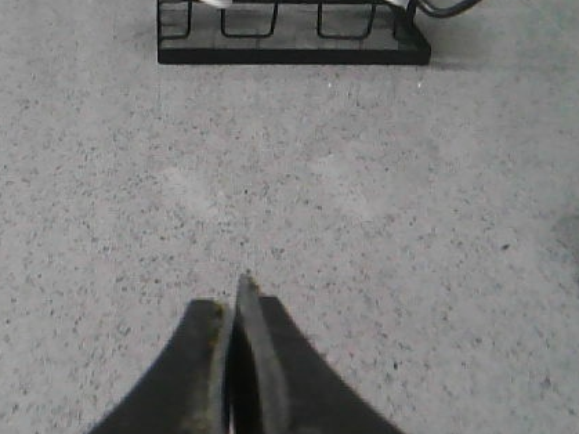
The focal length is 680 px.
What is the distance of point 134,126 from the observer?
0.456 m

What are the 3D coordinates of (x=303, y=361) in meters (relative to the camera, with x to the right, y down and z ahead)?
(0.002, 0.020, 0.094)

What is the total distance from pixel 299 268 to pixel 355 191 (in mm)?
82

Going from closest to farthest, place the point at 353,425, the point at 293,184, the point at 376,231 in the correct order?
the point at 353,425, the point at 376,231, the point at 293,184

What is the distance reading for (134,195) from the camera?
15.68 inches

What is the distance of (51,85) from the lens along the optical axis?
1.600ft

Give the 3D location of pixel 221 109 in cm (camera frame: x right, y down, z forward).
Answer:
(-4.9, -7.7, 48.4)

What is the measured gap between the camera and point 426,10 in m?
0.517

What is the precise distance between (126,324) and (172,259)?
4.9cm

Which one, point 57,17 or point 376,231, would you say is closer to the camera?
point 376,231

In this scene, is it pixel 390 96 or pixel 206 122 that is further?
pixel 390 96

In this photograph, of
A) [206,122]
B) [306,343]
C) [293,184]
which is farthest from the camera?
[206,122]

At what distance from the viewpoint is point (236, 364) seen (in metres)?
0.111

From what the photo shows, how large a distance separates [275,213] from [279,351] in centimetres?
30.3

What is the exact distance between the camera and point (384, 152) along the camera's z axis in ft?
1.518

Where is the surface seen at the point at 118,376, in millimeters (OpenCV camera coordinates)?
(-76, 71, 300)

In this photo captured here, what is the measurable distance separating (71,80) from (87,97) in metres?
0.029

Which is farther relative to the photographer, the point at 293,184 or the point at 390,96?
the point at 390,96

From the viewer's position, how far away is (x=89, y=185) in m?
0.401

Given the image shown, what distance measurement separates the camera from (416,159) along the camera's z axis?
1.512ft

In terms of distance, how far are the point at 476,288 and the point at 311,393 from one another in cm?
30.3

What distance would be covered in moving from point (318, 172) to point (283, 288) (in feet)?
0.359

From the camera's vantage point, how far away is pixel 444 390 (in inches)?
12.49
